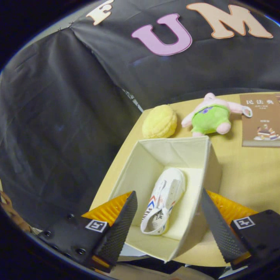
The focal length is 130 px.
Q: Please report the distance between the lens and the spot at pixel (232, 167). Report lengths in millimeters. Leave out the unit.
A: 280
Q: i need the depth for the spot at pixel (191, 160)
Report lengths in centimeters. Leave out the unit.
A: 31.1
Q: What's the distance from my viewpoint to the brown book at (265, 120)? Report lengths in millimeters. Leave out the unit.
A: 252
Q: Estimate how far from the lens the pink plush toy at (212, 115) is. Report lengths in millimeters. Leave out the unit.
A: 334
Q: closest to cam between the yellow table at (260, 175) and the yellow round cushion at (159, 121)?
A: yellow table
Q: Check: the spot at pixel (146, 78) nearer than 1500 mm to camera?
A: yes
